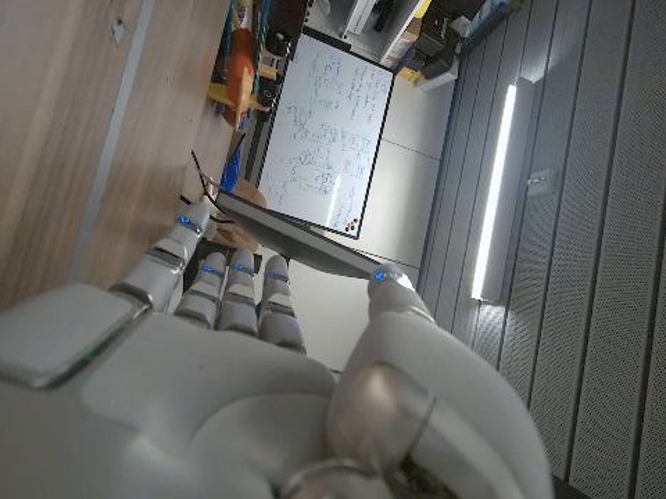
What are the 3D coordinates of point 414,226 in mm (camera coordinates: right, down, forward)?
(639, -168, 2559)

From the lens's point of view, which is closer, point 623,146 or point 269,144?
point 623,146

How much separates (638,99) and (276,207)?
1.760 meters

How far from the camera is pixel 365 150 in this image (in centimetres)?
221.5

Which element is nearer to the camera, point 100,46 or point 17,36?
point 17,36

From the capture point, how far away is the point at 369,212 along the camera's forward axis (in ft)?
8.046

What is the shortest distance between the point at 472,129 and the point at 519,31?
58.2 cm

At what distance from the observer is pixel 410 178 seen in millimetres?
2557

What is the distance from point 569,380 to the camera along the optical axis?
1.378 m

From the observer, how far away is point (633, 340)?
1.223 m

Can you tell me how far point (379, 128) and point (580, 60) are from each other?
1065 millimetres

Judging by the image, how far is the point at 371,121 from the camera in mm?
2226

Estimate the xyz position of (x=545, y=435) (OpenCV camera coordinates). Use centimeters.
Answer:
(90.2, 74.0, 140.2)

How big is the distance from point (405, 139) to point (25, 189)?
2628mm

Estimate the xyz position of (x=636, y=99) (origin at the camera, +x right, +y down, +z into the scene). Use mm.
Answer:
(1235, -570, 1416)

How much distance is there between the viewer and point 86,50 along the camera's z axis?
0.596 ft

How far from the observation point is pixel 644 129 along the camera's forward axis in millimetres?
1362

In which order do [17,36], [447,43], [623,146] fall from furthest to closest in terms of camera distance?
[447,43], [623,146], [17,36]

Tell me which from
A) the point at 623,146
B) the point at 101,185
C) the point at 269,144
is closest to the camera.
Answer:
the point at 101,185

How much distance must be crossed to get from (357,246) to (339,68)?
45.88 inches

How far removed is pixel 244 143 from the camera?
6.539 feet

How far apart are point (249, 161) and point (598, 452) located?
6.998ft
